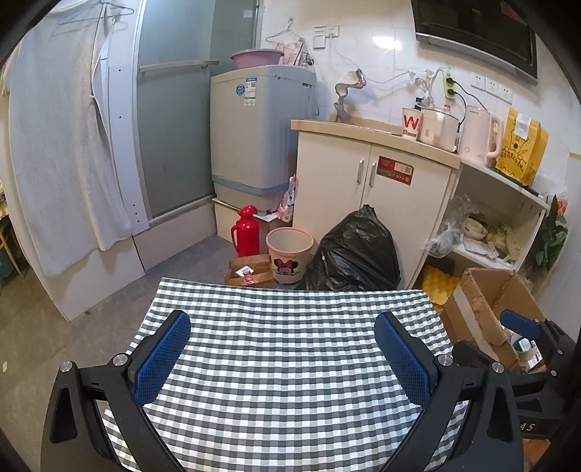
Measured from the camera, the cream cabinet at pixel x=378, y=196 is 86.2cm away.
From the lens, the red thermos at pixel x=246, y=232 is about 111.4cm away.
Of the counter at pixel x=291, y=349 and the black rubbish bag at pixel x=354, y=254, nearest the camera position is the counter.
Of the pair the spot at pixel x=317, y=68 and the spot at pixel x=258, y=116, the one farther out is the spot at pixel x=317, y=68.
Compared with the spot at pixel x=357, y=381, the grey washing machine at pixel x=260, y=134 is farther from the lens by 67.6cm.
The nearer to the camera, of the spot at pixel x=408, y=222 and the Minnie Mouse bin at pixel x=289, y=256, is the spot at pixel x=408, y=222.
Of the spot at pixel x=299, y=260 and the spot at pixel x=207, y=180, the one farther from the camera is the spot at pixel x=207, y=180.
The camera is separated from the spot at pixel x=329, y=199 by 101.6cm.
